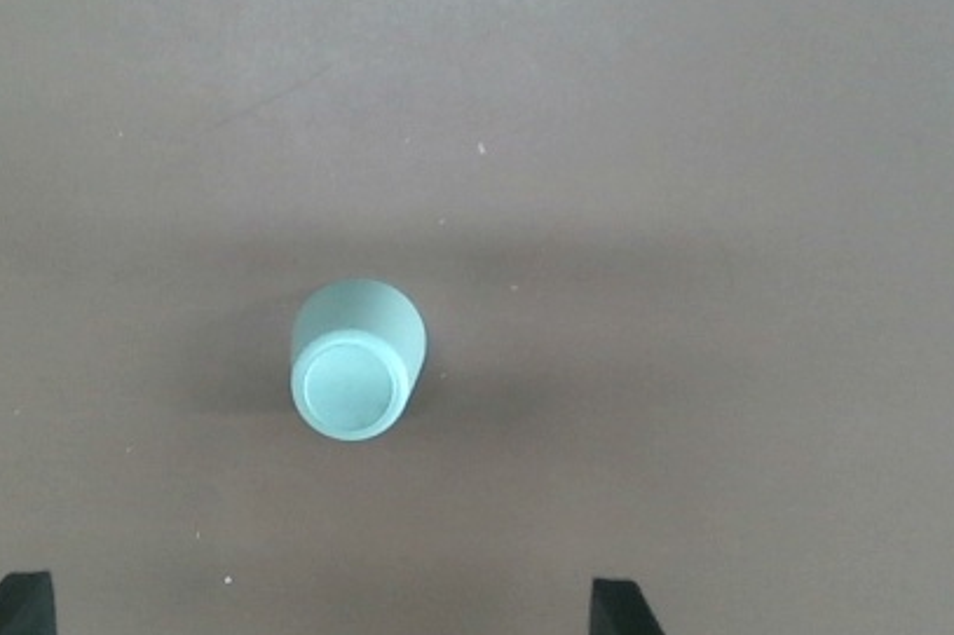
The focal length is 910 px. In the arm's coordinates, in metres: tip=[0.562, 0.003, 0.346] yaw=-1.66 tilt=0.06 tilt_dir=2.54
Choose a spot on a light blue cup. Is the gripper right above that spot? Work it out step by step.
Light blue cup: pixel (357, 331)
Spot straight below the gripper: (384, 275)
Offset right in the picture ≈ -0.011 m
Offset up in the picture ≈ -0.013 m
Picture right, in the arm's axes = (cos(yaw), sin(yaw)) = (cos(-1.66), sin(-1.66)) = (-0.089, -0.996)
Picture up, in the arm's axes = (-sin(yaw), cos(yaw)) = (0.996, -0.089)
Move = offset right * picture right + offset up * picture up = -0.011 * (-0.089, -0.996) + (-0.013) * (0.996, -0.089) = (-0.012, 0.012) m
New position = tip + move = (0.562, 0.003) + (-0.012, 0.012) = (0.550, 0.015) m
Distance to move = sqrt((-0.012)^2 + 0.012^2) = 0.017 m
Lined up (within 0.02 m)? 0.017 < 0.02, so yes
